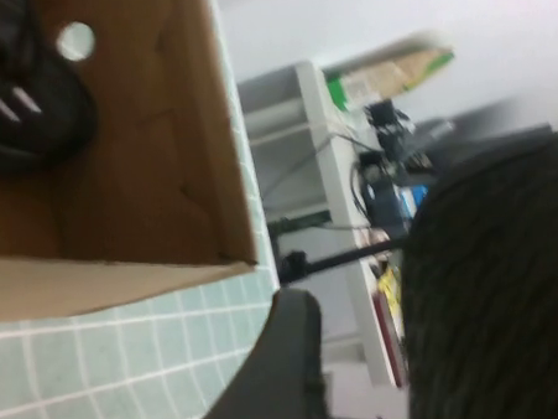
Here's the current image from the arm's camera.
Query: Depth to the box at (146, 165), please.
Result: That's 41.8 centimetres.
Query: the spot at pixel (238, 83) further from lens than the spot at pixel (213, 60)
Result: yep
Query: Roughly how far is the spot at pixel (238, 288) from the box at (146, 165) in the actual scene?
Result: It's about 26.0 centimetres.
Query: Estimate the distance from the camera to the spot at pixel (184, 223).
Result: Depth: 40.7 centimetres.
